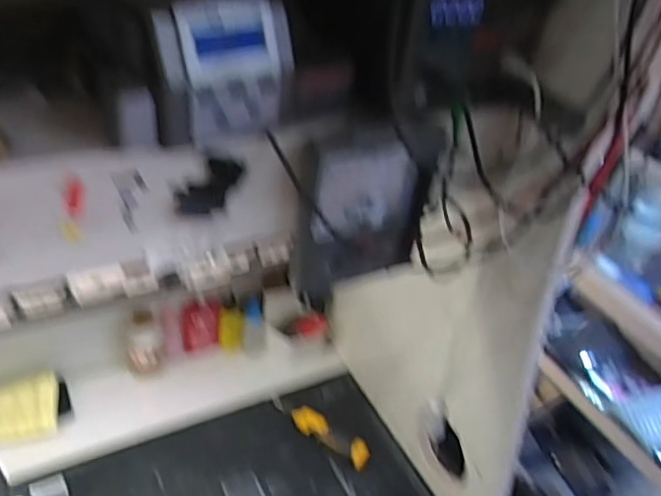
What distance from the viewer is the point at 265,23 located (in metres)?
0.381

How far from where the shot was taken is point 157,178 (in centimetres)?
40.2

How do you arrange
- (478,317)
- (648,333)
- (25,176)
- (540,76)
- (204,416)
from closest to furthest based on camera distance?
(25,176) → (540,76) → (478,317) → (648,333) → (204,416)

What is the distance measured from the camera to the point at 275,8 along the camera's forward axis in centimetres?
38.5

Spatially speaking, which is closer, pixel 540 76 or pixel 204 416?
pixel 540 76

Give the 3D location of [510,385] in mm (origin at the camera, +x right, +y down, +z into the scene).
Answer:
(190, 145, 611)

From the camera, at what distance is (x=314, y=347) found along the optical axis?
934mm

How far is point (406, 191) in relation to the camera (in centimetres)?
48.6

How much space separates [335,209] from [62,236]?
0.662ft

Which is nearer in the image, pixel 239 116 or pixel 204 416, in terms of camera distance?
pixel 239 116

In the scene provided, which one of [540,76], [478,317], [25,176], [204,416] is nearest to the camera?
[25,176]

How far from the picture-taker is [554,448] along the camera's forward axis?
1134 mm

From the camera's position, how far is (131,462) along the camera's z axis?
30.00 inches

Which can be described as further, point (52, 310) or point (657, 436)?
point (657, 436)

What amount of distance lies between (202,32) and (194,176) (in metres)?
0.102

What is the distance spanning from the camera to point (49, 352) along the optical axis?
86.4 cm

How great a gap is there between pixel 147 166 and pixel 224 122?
6.2 centimetres

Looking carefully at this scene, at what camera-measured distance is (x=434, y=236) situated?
53.9 cm

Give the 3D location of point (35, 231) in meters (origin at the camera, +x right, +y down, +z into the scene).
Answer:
(-0.200, -0.011, 0.383)

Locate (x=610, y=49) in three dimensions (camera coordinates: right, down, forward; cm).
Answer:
(19.6, -13.9, 40.6)

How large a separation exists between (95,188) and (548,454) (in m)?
1.016

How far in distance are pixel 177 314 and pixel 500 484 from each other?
1.715 feet

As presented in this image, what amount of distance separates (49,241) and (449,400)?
502 millimetres
